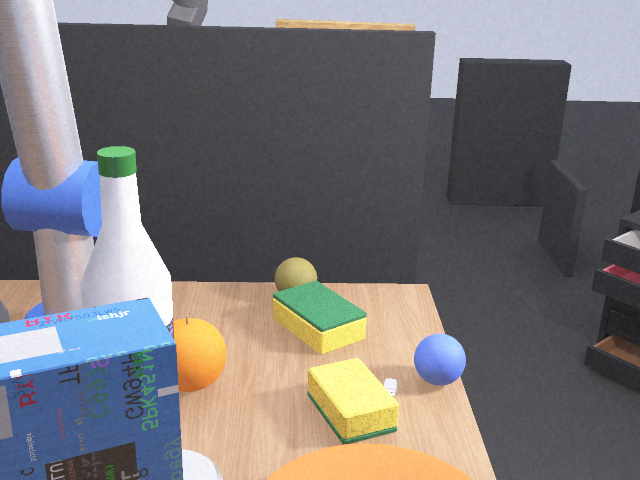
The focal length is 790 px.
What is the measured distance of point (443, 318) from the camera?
245.4 cm

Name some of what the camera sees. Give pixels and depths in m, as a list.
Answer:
- sponge (319,316): 0.937 m

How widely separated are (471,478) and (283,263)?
0.421 metres

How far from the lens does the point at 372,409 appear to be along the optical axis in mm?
773

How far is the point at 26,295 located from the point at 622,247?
150.3cm

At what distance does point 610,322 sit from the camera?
86.81 inches

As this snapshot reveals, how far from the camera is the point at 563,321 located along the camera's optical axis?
2458mm

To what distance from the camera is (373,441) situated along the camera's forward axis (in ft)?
2.565

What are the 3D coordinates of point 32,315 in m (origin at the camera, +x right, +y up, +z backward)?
(-0.337, -0.088, -0.924)

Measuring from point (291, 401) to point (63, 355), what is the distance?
18.86 inches

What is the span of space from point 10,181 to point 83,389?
1.704ft

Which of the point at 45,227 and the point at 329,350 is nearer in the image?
the point at 45,227

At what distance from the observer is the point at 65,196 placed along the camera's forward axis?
2.723ft

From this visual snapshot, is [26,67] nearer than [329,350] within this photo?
Yes

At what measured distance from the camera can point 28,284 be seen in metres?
1.073

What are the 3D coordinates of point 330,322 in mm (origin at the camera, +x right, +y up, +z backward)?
(12, -97, -924)

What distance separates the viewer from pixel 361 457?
733mm

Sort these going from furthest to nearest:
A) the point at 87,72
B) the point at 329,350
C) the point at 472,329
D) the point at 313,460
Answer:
the point at 472,329 → the point at 87,72 → the point at 329,350 → the point at 313,460
